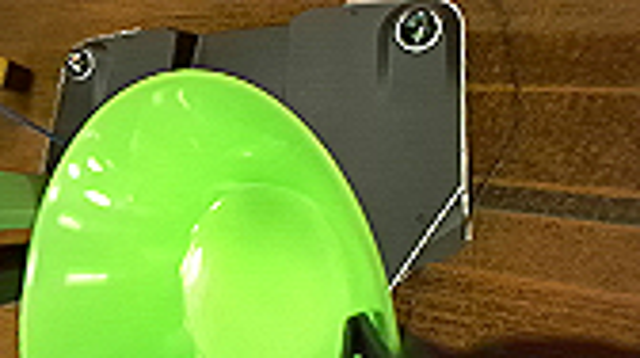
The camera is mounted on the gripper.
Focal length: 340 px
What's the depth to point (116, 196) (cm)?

17.0 centimeters

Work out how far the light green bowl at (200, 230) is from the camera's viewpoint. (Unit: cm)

17.9 centimeters

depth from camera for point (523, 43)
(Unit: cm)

62.0 centimeters

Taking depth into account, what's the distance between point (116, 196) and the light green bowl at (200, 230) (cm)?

4.4 centimeters

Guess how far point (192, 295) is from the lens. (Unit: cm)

17.6 centimeters

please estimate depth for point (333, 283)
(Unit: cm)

15.0 centimeters

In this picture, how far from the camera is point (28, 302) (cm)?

16.4 centimeters

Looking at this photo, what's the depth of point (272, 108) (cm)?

13.6 centimeters

